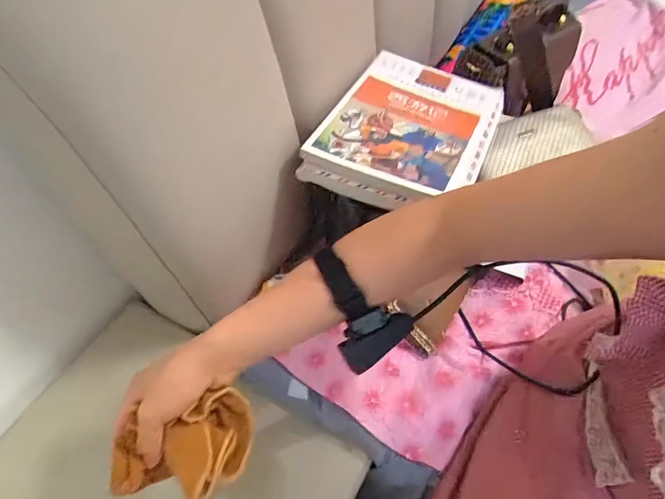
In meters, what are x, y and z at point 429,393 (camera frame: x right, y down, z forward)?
(0.117, 0.173, 0.533)

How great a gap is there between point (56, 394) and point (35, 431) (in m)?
0.050

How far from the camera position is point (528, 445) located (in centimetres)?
47.2

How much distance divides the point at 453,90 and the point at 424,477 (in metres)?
0.479

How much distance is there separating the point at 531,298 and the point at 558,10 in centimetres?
46.6

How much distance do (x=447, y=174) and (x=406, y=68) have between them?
0.702 feet

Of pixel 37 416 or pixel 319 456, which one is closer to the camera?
pixel 37 416

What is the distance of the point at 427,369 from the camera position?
0.555 m

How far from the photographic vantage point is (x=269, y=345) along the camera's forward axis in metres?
0.400

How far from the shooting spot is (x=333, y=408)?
515 mm

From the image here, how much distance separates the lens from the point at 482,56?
2.435 feet

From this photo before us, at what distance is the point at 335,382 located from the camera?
20.74 inches

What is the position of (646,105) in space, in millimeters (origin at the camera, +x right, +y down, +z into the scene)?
(602, -276, 847)

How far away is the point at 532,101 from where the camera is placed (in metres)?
0.806

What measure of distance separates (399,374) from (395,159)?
26.2 centimetres

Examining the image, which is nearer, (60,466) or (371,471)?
(371,471)

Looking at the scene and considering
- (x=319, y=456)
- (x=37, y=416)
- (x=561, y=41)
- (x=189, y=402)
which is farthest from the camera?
(x=561, y=41)

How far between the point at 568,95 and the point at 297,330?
0.760 m

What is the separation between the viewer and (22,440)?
57.8 cm

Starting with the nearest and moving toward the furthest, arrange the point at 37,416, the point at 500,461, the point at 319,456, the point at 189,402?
the point at 189,402 → the point at 500,461 → the point at 37,416 → the point at 319,456

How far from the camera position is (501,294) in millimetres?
628

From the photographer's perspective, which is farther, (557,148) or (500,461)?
(557,148)

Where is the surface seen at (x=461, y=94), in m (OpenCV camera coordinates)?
(0.171, -0.206, 0.585)
